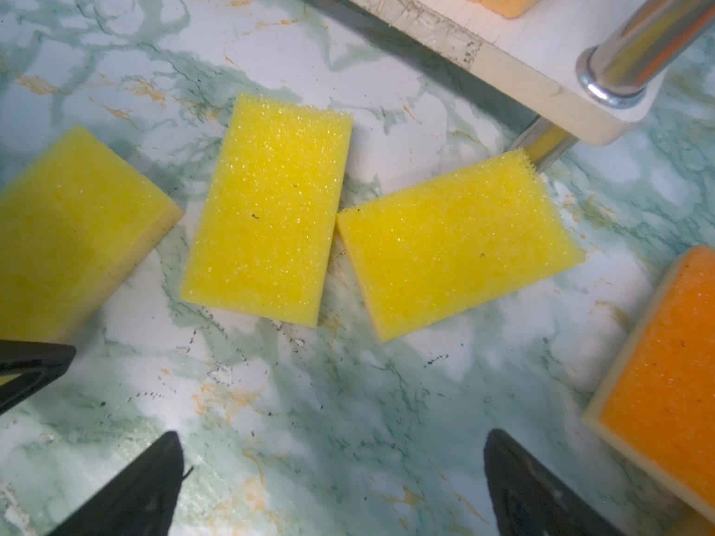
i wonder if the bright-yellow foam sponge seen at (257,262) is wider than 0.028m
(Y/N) Y
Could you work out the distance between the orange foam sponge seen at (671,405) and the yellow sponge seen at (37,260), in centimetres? 30.5cm
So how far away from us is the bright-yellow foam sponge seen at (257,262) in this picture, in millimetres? 154mm
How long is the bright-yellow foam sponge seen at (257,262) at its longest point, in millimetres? 114mm
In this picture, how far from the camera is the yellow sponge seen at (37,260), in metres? 0.150m
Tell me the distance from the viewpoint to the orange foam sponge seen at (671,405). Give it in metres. 0.142m
